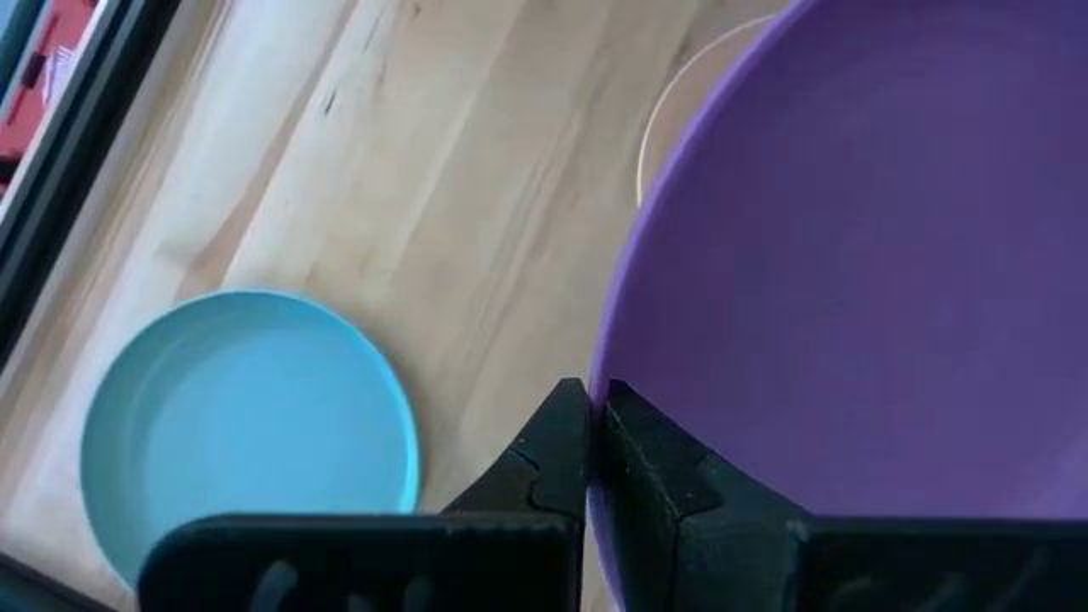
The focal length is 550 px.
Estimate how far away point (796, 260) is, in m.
0.12
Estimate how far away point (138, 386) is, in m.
0.31
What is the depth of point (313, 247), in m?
0.32
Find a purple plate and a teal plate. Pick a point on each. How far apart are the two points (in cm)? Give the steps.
Purple plate: at (847, 308), depth: about 12.9 cm
Teal plate: at (250, 415), depth: about 31.0 cm
Difference across the image: about 24.6 cm
Depth difference = 31.0 - 12.9 = 18.1 cm
Straight-line distance = sqrt(difference across the image^2 + depth difference^2) = sqrt(24.6^2 + 18.1^2) = 30.5 cm
